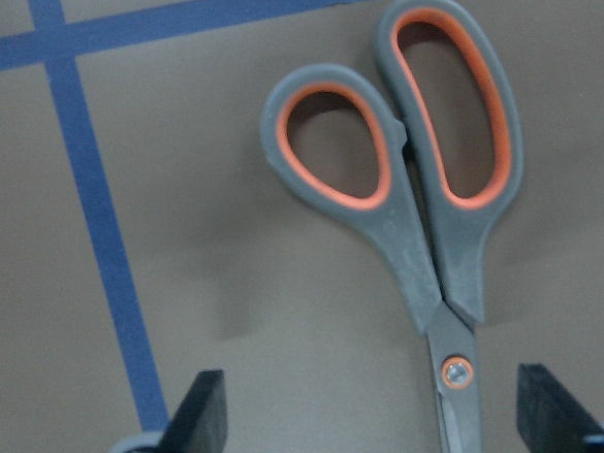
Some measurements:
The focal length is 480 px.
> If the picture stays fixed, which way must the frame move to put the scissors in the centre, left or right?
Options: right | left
right
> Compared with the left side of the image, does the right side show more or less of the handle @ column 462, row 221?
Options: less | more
more
